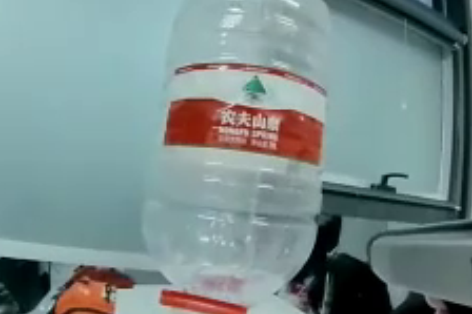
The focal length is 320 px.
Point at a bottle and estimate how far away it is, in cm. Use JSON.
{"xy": [234, 184], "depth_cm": 33.5}
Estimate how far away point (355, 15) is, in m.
1.064
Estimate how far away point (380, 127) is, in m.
1.111
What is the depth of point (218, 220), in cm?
33.8
